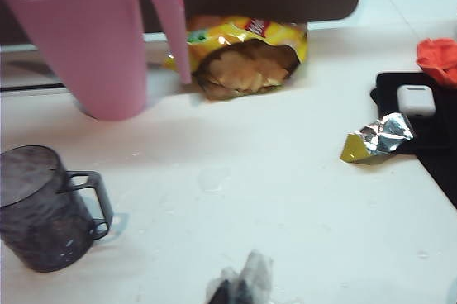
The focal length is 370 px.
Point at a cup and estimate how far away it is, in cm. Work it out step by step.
Location: (48, 227)
Opposite edges: (56, 153), (56, 269)
Size in the image = 269 - 153 = 116 px
Real size ≈ 11.2 cm
Distance from the camera = focal length * real size / size in the image = 370 * 11.2 / 116 = 35.7 cm
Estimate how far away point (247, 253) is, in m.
0.361
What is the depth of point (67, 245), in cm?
35.1
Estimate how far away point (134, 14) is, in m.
0.445
